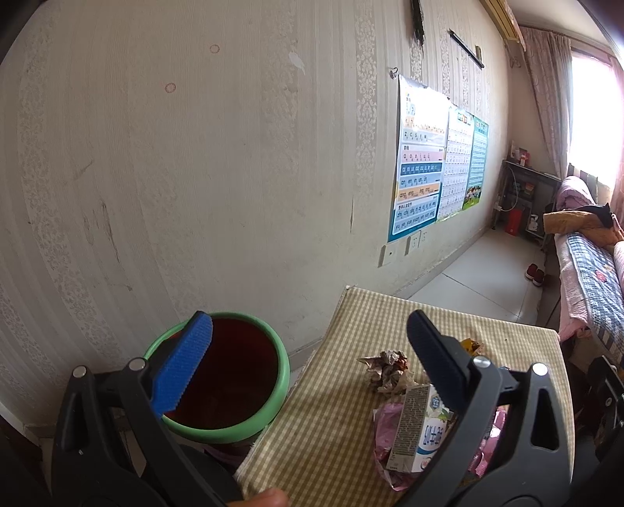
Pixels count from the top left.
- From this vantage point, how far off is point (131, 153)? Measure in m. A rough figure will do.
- It's 0.31 metres away.
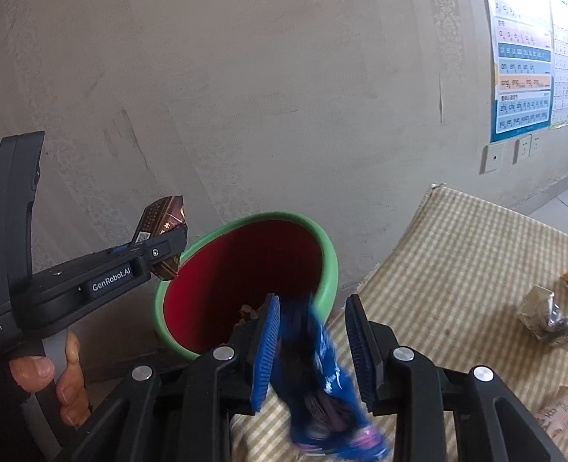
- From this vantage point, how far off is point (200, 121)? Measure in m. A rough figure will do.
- It's 0.41 metres away.
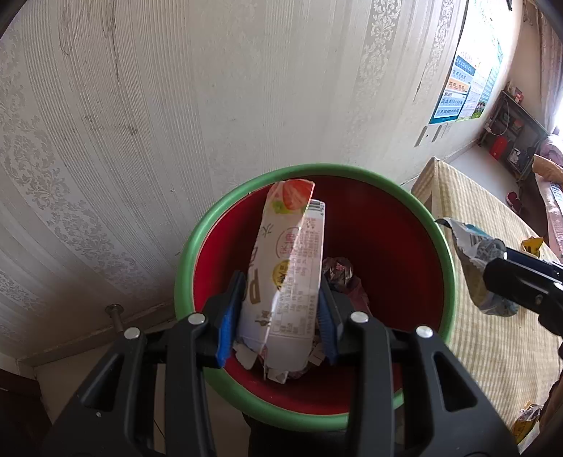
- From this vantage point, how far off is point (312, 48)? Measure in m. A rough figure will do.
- It's 0.22 metres away.
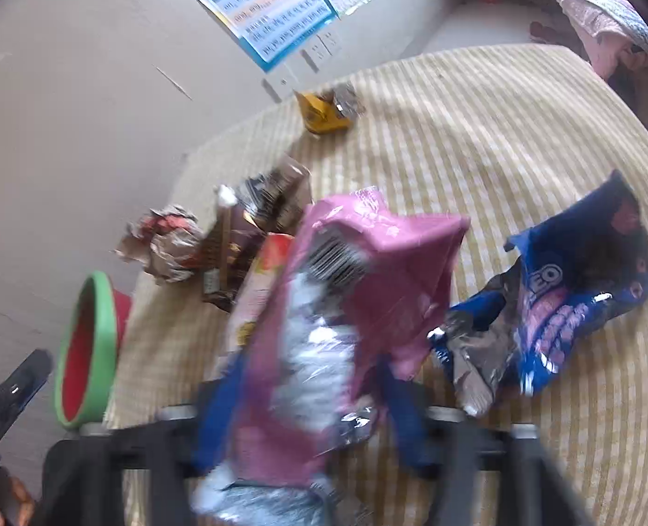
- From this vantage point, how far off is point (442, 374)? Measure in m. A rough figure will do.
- It's 0.11 metres away.
